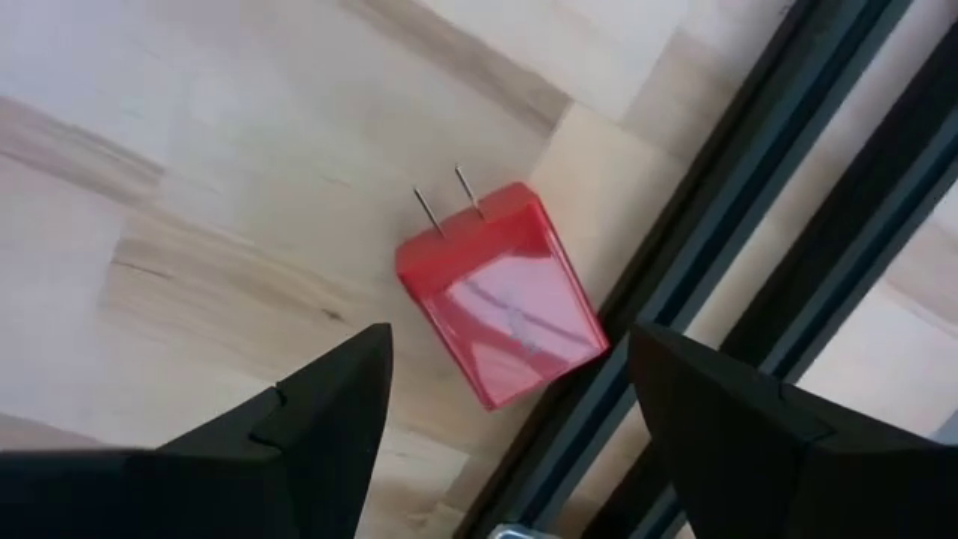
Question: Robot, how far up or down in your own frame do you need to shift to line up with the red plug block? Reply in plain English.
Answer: The red plug block is 0.2 inches up.

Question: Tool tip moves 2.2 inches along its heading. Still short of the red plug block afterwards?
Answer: No

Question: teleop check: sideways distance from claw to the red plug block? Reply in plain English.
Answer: Just about 0.3 inches left.

